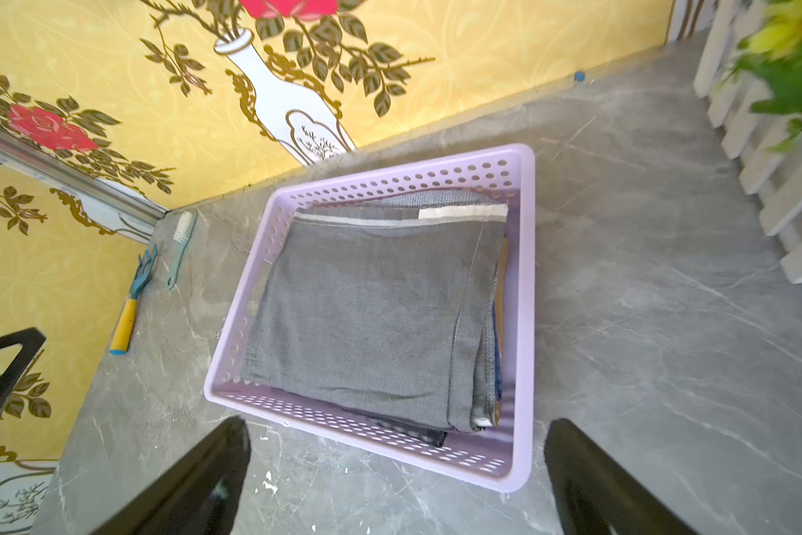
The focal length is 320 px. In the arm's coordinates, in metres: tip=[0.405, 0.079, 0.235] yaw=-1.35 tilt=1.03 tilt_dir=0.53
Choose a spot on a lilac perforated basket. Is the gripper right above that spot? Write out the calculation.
Lilac perforated basket: pixel (496, 451)
Spot straight below the gripper: (510, 438)
Offset right in the image ≈ -0.013 m
Offset up in the image ≈ -0.009 m
Image right, in the arm's axes = (cos(yaw), sin(yaw)) = (cos(-1.35), sin(-1.35)) = (0.219, -0.976)
Image up, in the arm's axes = (-sin(yaw), cos(yaw)) = (0.976, 0.219)
Move = offset right · image right + offset up · image up = -0.013 · (0.219, -0.976) + (-0.009) · (0.976, 0.219) = (-0.012, 0.011) m
New position = tip + move = (0.405, 0.079) + (-0.012, 0.011) = (0.393, 0.090) m
Length of the move = √((-0.012)² + 0.011²) = 0.016 m
Lined up (within 0.02 m)? 0.016 < 0.02, so yes
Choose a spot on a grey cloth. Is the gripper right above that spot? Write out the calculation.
Grey cloth: pixel (373, 317)
Spot straight below the gripper: (510, 438)
Offset right in the image ≈ -0.100 m
Offset up in the image ≈ 0.093 m
Image right, in the arm's axes = (cos(yaw), sin(yaw)) = (cos(-1.35), sin(-1.35)) = (0.219, -0.976)
Image up, in the arm's axes = (-sin(yaw), cos(yaw)) = (0.976, 0.219)
Move = offset right · image right + offset up · image up = -0.100 · (0.219, -0.976) + 0.093 · (0.976, 0.219) = (0.069, 0.118) m
New position = tip + move = (0.405, 0.079) + (0.069, 0.118) = (0.474, 0.197) m
Length of the move = √(0.069² + 0.118²) = 0.137 m
Lined up (within 0.02 m)? 0.137 ≥ 0.02, so no
